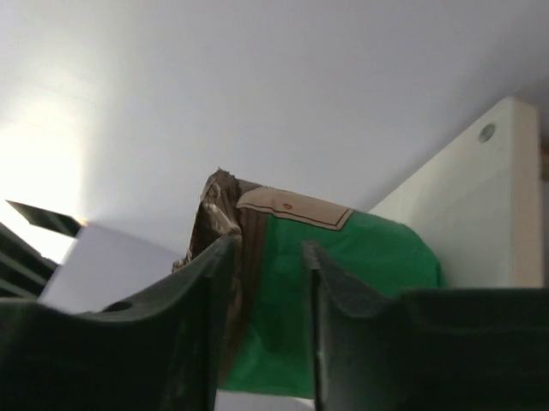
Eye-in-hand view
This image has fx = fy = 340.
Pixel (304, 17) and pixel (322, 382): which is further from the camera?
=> Pixel (304, 17)
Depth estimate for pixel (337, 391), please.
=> About 2.9 inches
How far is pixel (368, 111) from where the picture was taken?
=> About 9.9 inches
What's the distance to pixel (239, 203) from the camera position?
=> About 6.3 inches
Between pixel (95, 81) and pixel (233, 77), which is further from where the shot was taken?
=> Pixel (95, 81)
